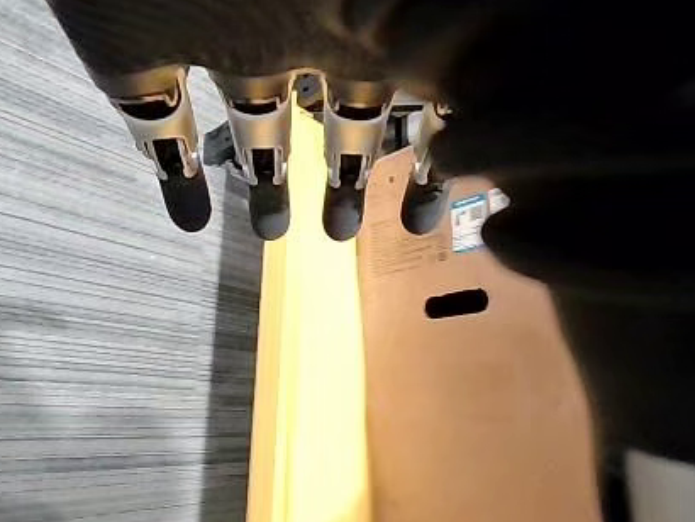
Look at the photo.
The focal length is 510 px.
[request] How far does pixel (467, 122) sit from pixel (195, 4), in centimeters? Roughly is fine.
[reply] About 4 centimetres.
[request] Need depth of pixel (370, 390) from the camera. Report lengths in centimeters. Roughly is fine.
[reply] About 65 centimetres.
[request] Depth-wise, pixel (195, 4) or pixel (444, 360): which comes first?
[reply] Pixel (195, 4).
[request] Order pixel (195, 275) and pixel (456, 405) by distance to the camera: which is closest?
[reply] Pixel (456, 405).
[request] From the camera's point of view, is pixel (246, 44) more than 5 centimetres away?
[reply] Yep.
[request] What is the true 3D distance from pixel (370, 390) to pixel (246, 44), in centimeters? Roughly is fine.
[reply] About 61 centimetres.
